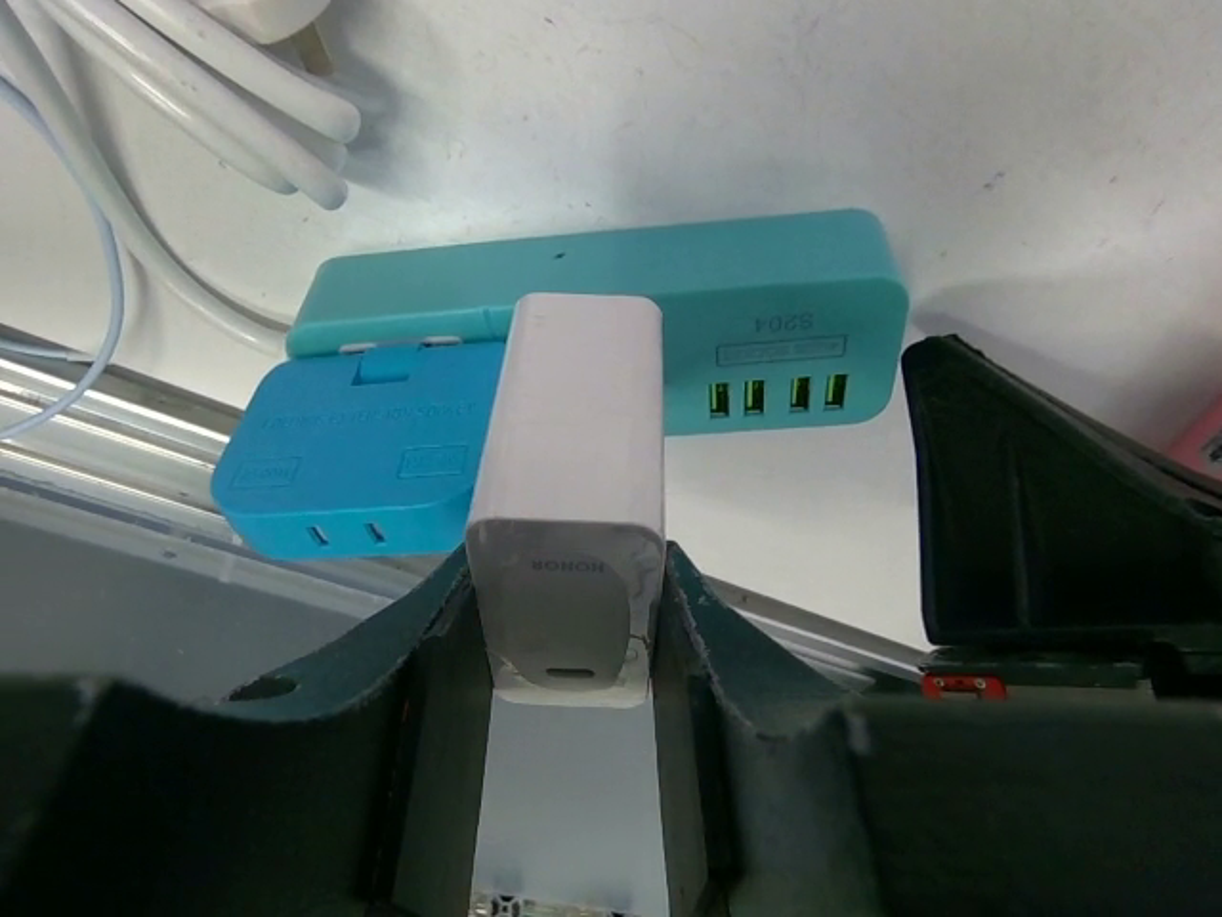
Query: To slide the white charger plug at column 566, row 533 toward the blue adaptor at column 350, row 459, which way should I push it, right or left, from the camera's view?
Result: left
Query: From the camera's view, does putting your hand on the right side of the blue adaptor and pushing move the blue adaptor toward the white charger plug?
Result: no
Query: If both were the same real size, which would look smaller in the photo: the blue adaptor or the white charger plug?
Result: the blue adaptor
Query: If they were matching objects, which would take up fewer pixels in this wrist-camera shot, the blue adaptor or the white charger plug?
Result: the blue adaptor
